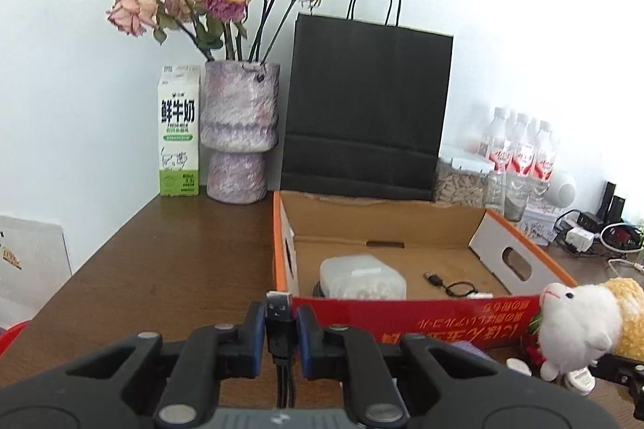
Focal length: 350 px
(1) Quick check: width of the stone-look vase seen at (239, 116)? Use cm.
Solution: 12.9cm
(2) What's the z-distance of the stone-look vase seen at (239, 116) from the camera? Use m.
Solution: 0.537m
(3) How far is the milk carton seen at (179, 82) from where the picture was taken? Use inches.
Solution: 21.8in
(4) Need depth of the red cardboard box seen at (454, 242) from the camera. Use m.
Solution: 0.506m
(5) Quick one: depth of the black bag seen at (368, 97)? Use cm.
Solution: 52.2cm
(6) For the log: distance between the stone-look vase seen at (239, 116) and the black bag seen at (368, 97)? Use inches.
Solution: 8.1in
